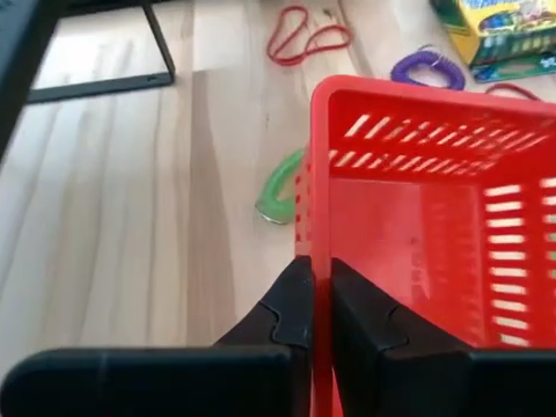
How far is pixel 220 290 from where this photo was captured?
218 mm

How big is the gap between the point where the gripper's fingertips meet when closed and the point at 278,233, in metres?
0.125

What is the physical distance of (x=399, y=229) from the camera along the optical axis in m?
0.161

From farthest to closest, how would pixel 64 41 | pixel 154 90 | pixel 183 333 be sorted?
pixel 64 41 > pixel 154 90 > pixel 183 333

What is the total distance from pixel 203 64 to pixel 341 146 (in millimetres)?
232

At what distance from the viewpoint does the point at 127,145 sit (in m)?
0.286

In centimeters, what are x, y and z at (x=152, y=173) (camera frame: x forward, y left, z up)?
(26.9, 9.0, 2.5)

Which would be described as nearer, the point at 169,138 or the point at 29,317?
the point at 29,317

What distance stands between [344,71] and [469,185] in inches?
6.79

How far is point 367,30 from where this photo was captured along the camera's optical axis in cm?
32.8

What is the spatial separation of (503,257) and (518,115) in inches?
2.61

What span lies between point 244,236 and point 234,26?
0.222 meters

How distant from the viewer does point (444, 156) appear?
148 mm

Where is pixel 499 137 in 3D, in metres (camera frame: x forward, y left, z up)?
(0.134, -0.080, 0.026)

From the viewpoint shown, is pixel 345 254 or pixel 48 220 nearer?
pixel 345 254

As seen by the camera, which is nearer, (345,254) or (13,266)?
(345,254)

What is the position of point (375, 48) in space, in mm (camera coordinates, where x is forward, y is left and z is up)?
(315, -83, 135)

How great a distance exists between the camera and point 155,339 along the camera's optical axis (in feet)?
0.680

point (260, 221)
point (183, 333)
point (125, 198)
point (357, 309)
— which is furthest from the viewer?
point (125, 198)

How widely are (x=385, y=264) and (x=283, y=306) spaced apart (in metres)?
0.095

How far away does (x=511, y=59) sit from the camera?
0.286 m

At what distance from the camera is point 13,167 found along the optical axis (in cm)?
28.7

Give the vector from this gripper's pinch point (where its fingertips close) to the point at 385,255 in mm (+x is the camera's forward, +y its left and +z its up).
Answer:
(49, -33, 0)

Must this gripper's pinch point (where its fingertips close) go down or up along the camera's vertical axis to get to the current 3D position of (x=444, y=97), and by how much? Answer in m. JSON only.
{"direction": "up", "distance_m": 0.054}

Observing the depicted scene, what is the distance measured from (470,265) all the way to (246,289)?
0.119 meters

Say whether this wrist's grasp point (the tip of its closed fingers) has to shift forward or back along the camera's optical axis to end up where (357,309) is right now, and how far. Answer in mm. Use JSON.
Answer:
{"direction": "back", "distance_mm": 37}

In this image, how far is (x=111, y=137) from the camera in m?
0.292
